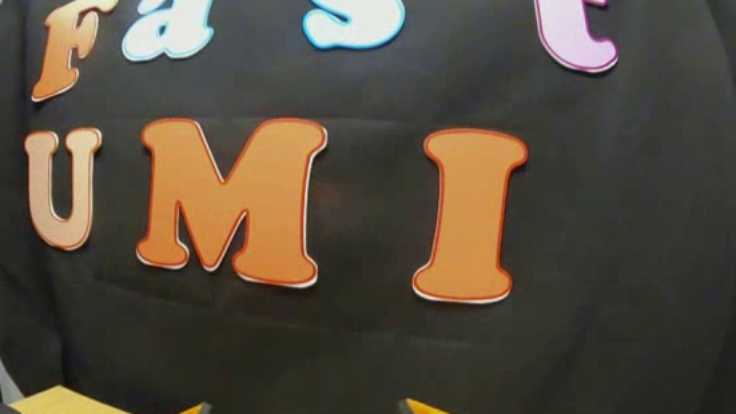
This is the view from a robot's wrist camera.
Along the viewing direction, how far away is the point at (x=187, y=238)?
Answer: Estimated at 27.9 in.
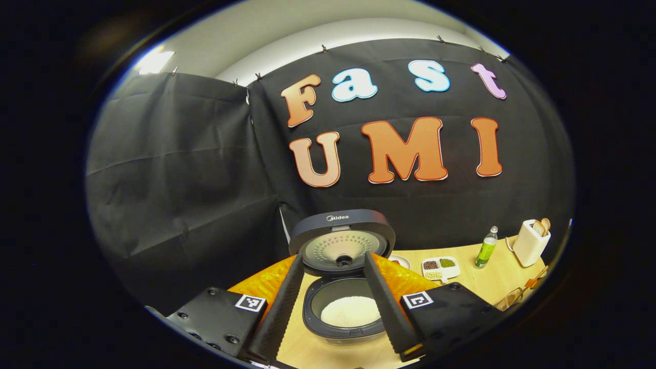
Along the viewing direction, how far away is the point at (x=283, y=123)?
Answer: Estimated at 35.0 in.
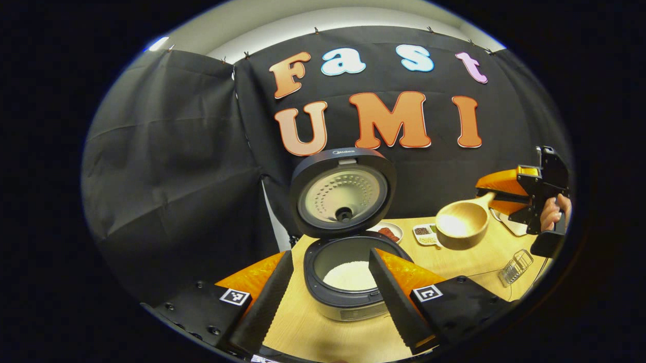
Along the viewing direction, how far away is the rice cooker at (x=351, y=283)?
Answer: Estimated at 13.3 in.
